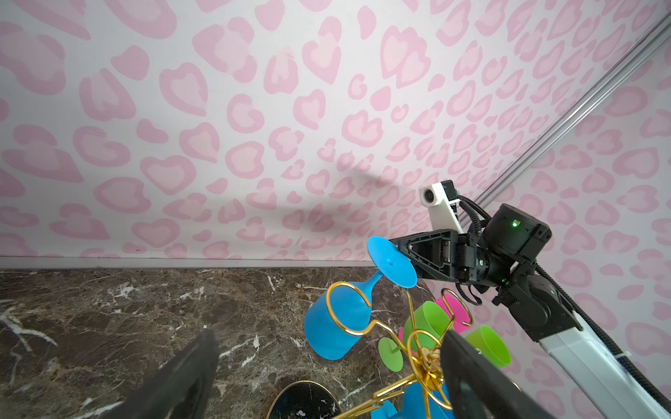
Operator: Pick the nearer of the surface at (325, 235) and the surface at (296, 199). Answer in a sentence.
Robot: Looking at the surface at (325, 235) and the surface at (296, 199), what sits nearer the lens is the surface at (296, 199).
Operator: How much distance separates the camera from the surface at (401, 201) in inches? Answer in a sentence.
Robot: From where the picture was taken, the surface at (401, 201) is about 26.6 in away.
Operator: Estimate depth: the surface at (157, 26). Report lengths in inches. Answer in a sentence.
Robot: The surface at (157, 26) is at a depth of 10.5 in.
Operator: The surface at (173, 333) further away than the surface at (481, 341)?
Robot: no
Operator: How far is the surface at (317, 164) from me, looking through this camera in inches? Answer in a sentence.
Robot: The photo places the surface at (317, 164) at a depth of 19.0 in.
